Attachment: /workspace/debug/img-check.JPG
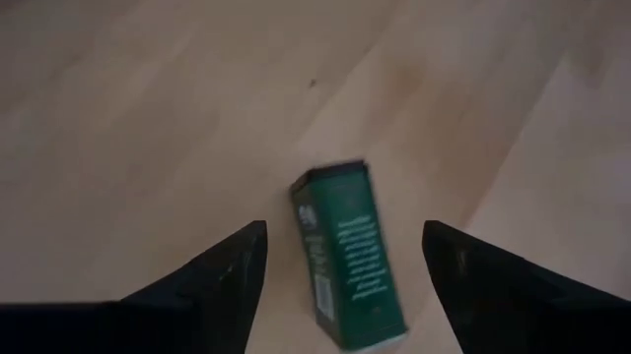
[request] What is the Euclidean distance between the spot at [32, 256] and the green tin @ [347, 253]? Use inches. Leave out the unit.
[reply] 6.4
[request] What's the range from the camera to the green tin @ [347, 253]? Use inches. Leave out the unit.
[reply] 5.5
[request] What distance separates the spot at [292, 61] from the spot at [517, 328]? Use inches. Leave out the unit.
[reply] 7.6
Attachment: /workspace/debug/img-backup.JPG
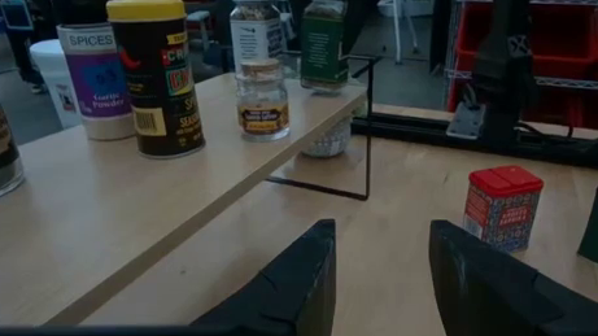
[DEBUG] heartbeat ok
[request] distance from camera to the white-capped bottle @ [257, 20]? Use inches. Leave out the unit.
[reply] 17.4
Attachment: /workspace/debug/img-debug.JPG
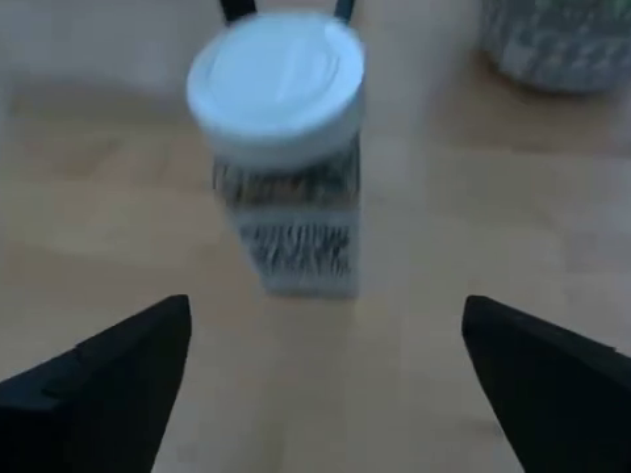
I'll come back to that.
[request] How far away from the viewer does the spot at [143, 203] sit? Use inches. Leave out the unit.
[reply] 8.8
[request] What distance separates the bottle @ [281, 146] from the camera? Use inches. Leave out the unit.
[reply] 3.9
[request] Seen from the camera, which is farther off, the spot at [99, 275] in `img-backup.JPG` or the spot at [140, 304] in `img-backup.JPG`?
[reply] spot at [140, 304] in `img-backup.JPG`
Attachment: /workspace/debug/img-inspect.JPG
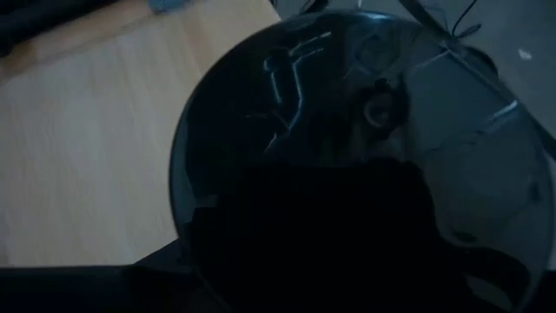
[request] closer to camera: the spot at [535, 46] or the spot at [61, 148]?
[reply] spot at [61, 148]
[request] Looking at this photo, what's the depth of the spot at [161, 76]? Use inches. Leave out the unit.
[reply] 7.1
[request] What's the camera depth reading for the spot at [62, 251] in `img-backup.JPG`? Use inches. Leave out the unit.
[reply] 8.7
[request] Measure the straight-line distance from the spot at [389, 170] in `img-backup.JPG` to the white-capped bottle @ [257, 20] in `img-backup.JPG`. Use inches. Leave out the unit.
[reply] 11.4
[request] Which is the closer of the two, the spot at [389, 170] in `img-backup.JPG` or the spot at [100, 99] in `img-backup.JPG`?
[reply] spot at [100, 99] in `img-backup.JPG`
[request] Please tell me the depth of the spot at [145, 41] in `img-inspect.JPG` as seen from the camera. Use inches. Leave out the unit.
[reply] 7.5
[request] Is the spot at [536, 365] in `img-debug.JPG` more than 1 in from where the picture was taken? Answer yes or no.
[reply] yes
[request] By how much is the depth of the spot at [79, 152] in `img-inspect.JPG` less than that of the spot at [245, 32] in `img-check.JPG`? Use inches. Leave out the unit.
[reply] 1.6
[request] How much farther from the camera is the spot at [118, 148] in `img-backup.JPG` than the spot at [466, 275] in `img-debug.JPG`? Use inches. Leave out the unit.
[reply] 5.8
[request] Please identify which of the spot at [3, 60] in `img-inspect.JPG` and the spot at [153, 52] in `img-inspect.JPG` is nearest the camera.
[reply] spot at [153, 52] in `img-inspect.JPG`
